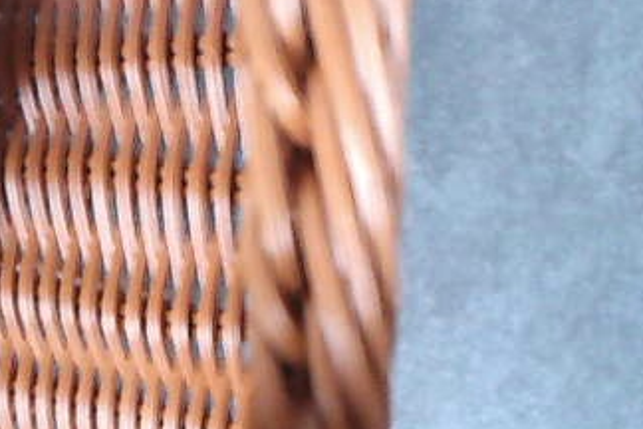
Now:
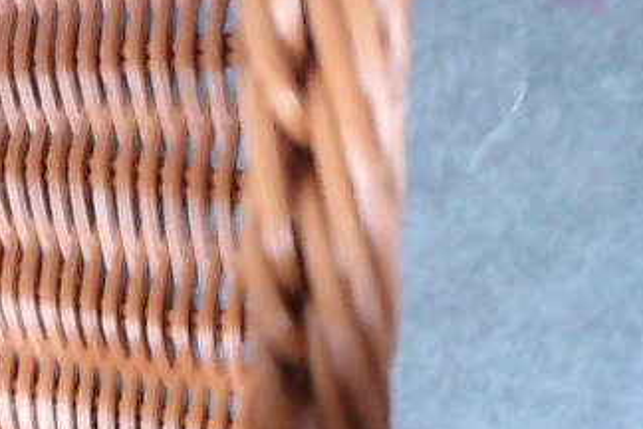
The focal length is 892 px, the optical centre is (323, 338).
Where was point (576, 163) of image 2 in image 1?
out of view
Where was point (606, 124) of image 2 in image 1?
out of view
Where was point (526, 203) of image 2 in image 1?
out of view
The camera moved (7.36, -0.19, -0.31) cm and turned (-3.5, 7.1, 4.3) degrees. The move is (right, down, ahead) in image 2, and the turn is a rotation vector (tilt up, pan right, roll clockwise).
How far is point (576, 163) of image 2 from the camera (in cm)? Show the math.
In image 1: out of view, so can't triangulate
Depth ≈ 21.8 cm
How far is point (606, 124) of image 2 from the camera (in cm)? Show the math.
In image 1: out of view, so can't triangulate
Depth ≈ 21.4 cm
